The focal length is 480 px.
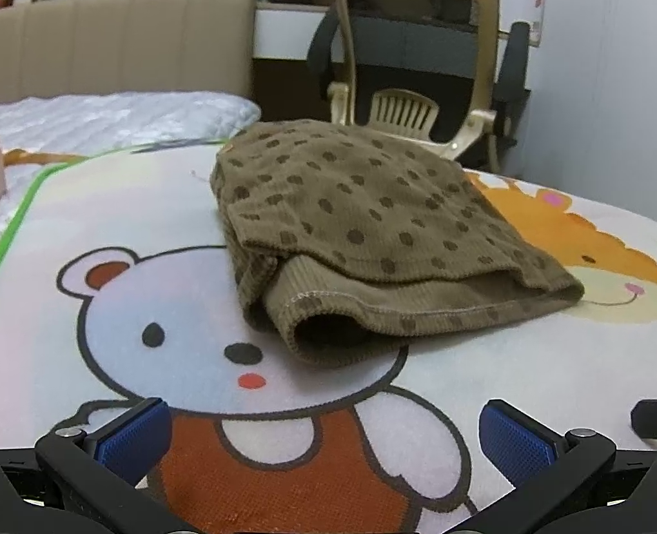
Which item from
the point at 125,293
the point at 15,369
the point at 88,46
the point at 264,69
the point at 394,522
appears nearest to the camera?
the point at 394,522

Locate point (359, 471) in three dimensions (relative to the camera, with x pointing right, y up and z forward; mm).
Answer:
(12, -75, 166)

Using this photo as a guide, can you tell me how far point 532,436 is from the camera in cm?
10.2

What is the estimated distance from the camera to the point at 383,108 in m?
1.25

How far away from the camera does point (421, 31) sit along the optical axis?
1309 mm

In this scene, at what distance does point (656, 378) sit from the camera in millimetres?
225

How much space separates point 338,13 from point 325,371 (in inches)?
48.68

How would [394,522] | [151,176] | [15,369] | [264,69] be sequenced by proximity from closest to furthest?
[394,522], [15,369], [151,176], [264,69]

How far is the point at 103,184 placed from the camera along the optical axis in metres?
0.44

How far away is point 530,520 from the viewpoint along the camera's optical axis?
0.06 metres

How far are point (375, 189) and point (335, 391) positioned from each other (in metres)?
0.13

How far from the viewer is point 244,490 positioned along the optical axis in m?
0.15

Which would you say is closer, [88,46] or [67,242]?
[67,242]

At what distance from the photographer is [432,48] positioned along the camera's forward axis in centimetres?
132.4

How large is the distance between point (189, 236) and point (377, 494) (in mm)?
244

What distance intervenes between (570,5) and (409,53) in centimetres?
53.1

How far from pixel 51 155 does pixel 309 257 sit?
1.723 ft

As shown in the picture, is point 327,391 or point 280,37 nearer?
point 327,391

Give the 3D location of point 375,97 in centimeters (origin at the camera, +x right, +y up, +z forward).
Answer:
(12.9, 46.6, 126.2)

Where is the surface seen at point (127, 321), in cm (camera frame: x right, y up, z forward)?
(-10.7, -2.8, 24.0)

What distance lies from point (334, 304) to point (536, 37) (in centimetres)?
154.5

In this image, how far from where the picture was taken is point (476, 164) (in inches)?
47.72

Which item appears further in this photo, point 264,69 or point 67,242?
point 264,69
